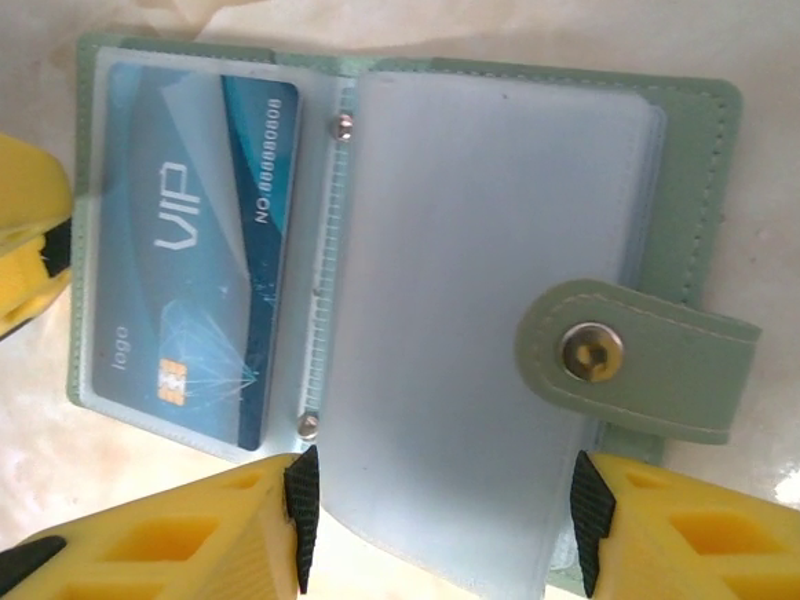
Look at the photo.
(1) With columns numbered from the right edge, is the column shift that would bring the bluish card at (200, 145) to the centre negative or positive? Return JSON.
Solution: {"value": "negative"}
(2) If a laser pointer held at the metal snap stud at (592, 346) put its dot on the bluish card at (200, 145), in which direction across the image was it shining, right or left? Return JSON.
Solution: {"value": "left"}
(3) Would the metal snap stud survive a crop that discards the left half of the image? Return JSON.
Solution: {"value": "yes"}
